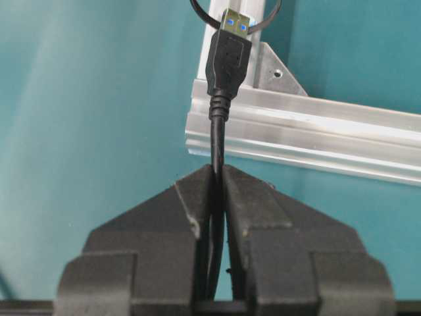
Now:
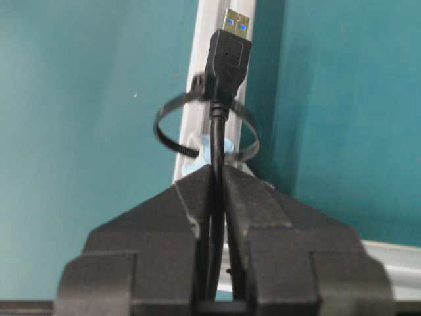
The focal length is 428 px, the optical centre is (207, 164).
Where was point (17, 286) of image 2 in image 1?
[60, 152]
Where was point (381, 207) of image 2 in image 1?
[391, 97]
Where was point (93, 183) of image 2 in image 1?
[129, 69]
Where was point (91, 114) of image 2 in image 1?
[128, 11]
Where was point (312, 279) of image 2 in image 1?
on the gripper
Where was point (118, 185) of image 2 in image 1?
[151, 72]
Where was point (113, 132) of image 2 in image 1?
[148, 27]
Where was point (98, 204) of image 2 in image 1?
[133, 86]
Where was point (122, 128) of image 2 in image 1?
[156, 24]
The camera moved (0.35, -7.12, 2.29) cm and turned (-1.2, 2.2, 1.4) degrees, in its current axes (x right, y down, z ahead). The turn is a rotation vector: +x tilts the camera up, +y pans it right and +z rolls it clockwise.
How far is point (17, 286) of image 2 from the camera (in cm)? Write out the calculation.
In image 1: (60, 152)
Lens distortion: small
Corrected for the turn = (60, 152) rotated by (1.2, -2.2, -1.4) degrees = (41, 147)
Disparity in y = 147 - 286 = -139 px
Pixels from centre = 147 - 164 = -17 px
Depth = (focal length * move down - pixels from centre * move ahead) / disparity = (428 * (-7.12) - (-17) * 2.29) / (-139) = (-3047.36 - (-38.93)) / (-139) = -3008.43 / (-139) = 21.6 cm
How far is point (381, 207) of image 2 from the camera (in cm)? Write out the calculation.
In image 1: (391, 97)
Lens distortion: small
Corrected for the turn = (391, 97) rotated by (1.2, -2.2, -1.4) degrees = (371, 85)
Disparity in y = 85 - 207 = -122 px
Pixels from centre = 85 - 164 = -79 px
Depth = (focal length * move down - pixels from centre * move ahead) / disparity = (428 * (-7.12) - (-79) * 2.29) / (-122) = (-3047.36 - (-180.91)) / (-122) = -2866.45 / (-122) = 23.5 cm
